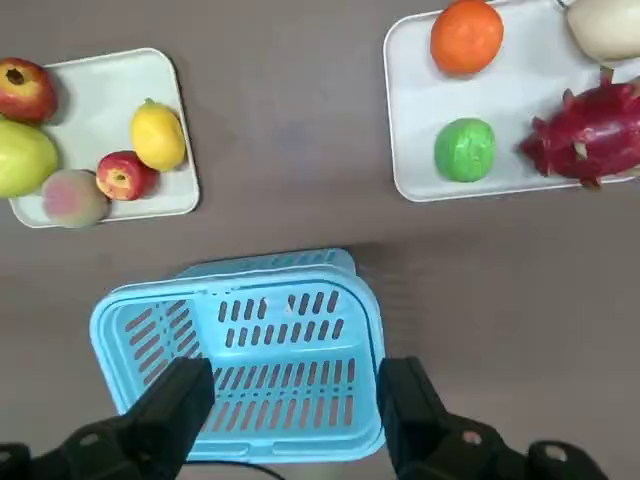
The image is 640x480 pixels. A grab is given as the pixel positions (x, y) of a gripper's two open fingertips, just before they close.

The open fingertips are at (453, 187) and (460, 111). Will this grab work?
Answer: Yes

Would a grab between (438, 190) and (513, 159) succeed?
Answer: No

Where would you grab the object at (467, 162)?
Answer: [[449, 186], [478, 111]]

